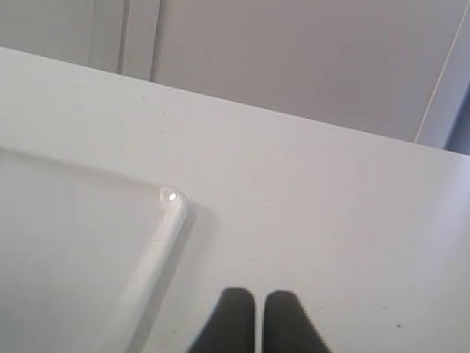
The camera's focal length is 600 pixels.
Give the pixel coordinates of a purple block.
I'd need a view that shows the purple block, and this one doesn't.
